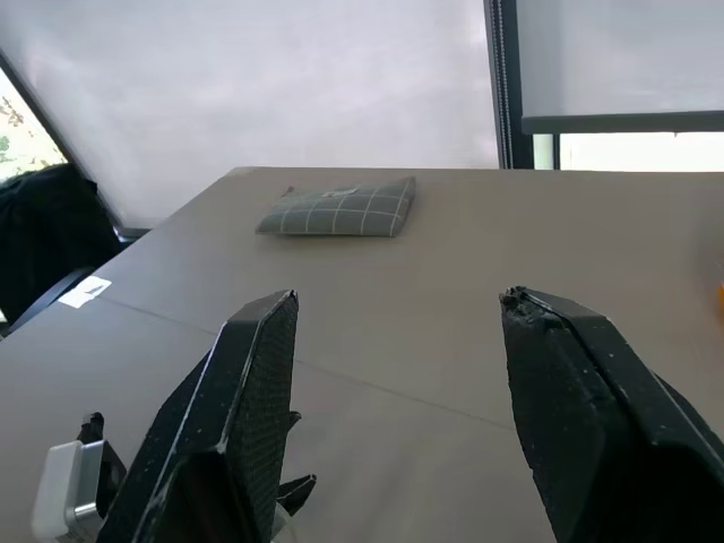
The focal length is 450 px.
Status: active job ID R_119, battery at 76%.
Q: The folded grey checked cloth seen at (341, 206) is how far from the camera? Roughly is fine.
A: 591 millimetres.
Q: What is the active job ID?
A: The active job ID is R_119.
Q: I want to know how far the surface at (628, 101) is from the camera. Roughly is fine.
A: 646 millimetres.
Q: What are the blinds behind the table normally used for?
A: Blocking or softening sunlight.
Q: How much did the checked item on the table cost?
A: Can't tell from the photo.
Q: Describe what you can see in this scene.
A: Two black gripper jaws reach over a large, plain table with a grey checked fabric item lying towards the far side. Behind the table are windows with pale blinds pulled down, and something dark sits by the table at the left. A small white piece of something lies near the table's left edge, and a bit of orange shows at the right edge of the view.
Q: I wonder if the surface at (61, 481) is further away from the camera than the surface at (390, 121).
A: No.
